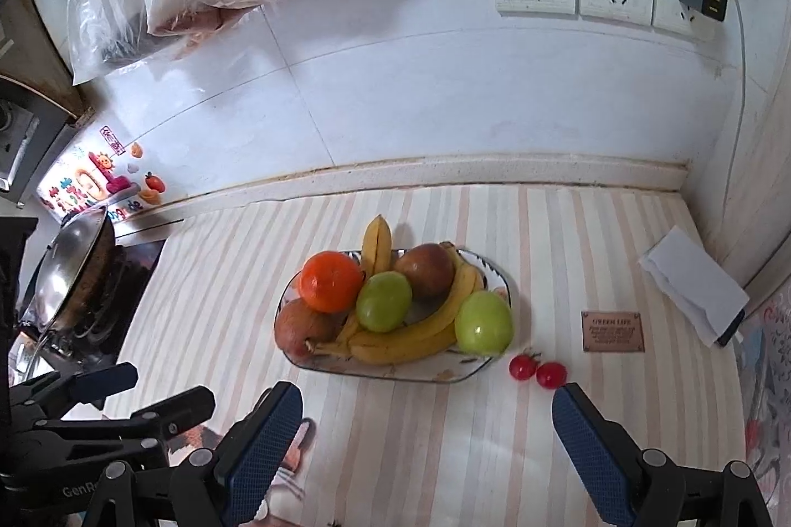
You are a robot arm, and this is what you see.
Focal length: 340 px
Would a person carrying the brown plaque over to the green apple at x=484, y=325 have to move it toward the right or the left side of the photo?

left

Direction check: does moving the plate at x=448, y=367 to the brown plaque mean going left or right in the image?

right

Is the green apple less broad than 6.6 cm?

Yes

